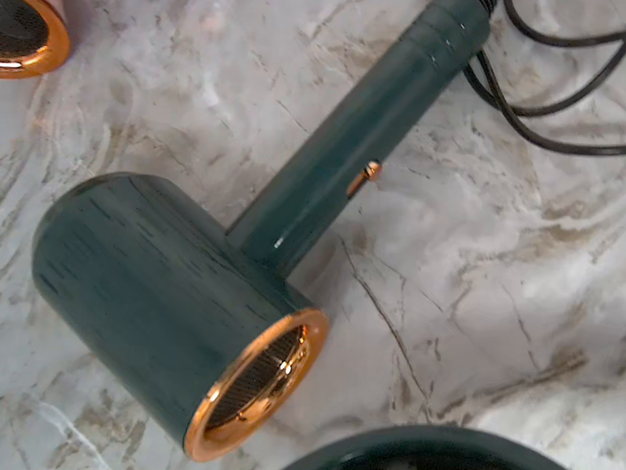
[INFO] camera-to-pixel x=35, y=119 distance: 33.1 cm
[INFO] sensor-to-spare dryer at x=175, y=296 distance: 19.3 cm
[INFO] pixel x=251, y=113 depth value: 28.9 cm
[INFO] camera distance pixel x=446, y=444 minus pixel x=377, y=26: -21.0 cm
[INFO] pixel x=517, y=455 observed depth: 6.5 cm
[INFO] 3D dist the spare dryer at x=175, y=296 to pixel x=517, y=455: 15.2 cm
